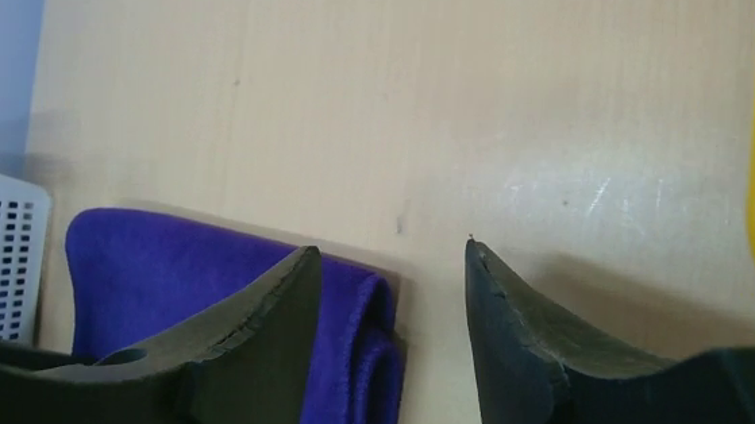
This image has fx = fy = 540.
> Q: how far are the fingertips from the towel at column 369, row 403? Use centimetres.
6.5 centimetres
